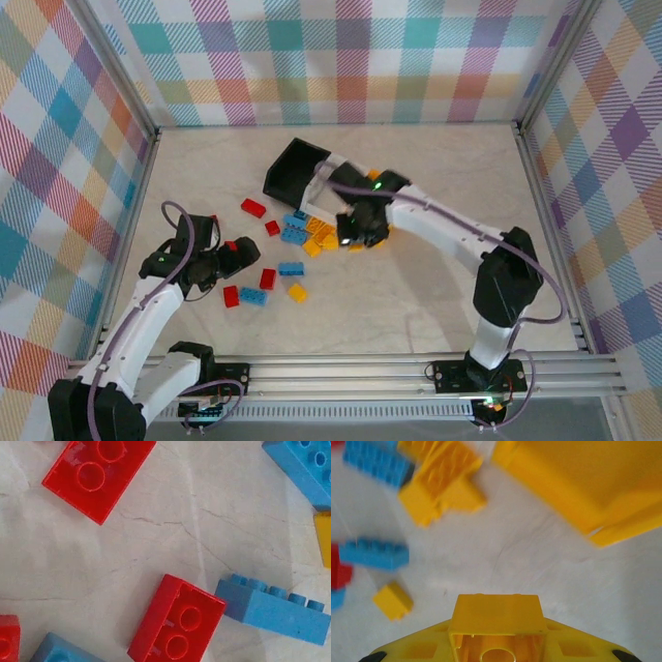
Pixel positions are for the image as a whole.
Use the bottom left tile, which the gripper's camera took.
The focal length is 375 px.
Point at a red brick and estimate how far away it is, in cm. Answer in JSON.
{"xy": [176, 628], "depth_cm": 19.3}
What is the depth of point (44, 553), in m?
0.181
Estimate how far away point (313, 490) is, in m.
0.231
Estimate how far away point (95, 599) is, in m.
0.193
